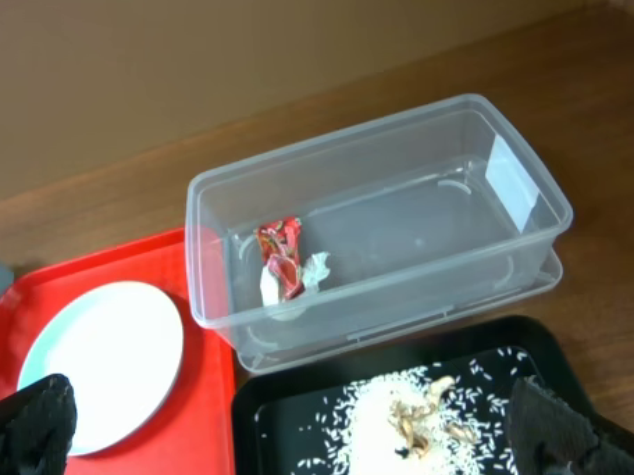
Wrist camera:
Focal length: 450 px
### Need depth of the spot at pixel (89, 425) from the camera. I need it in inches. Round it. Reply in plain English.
About 17 inches.

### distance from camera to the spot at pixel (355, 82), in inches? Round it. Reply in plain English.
Around 27 inches.

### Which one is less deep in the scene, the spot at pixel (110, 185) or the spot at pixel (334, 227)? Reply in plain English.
The spot at pixel (334, 227), it seems.

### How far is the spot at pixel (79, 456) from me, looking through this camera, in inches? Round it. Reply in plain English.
Approximately 16 inches.

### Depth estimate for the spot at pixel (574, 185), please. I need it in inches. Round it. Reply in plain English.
Maybe 20 inches.

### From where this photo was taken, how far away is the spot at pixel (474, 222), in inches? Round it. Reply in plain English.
It's 19 inches away.

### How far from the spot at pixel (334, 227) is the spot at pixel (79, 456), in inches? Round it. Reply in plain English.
13 inches

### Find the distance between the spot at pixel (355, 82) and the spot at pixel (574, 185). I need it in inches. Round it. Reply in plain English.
Roughly 13 inches.

